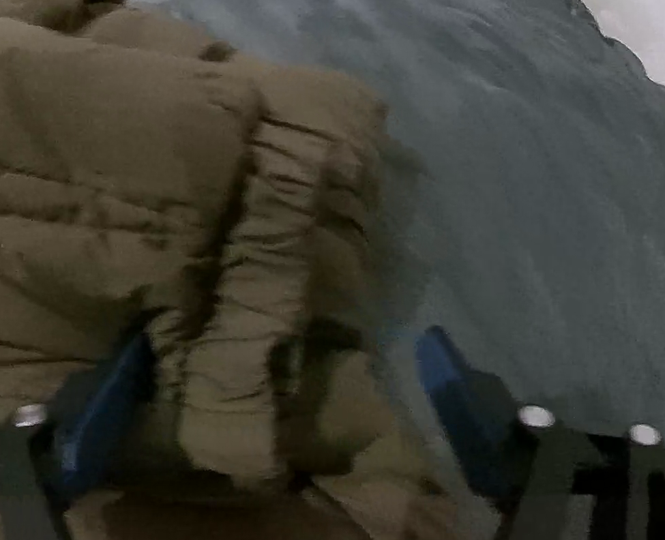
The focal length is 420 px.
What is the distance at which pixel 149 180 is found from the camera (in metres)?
0.094

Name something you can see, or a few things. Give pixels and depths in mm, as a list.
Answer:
- grey cover [520,145]: 272 mm
- jacket [9,178]: 86 mm

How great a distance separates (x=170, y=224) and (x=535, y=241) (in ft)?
0.650

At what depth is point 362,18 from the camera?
32.7 centimetres

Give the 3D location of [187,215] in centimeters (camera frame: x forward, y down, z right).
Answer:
(9.8, -1.3, -3.5)

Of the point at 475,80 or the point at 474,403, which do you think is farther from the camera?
the point at 475,80

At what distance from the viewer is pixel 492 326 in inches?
7.11

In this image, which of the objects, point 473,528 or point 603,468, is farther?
point 473,528

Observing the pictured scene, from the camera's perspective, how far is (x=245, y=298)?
0.101 metres

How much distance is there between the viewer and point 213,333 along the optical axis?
98 millimetres

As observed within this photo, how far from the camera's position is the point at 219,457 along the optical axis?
0.288 feet

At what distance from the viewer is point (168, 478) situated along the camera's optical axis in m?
0.095

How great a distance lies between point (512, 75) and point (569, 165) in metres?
0.118

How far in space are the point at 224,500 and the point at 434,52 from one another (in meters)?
0.350

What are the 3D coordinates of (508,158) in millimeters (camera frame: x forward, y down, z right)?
(259, -71, 119)

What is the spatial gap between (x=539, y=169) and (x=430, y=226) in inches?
4.76

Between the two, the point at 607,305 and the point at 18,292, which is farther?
the point at 607,305

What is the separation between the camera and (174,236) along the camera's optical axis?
9.7cm
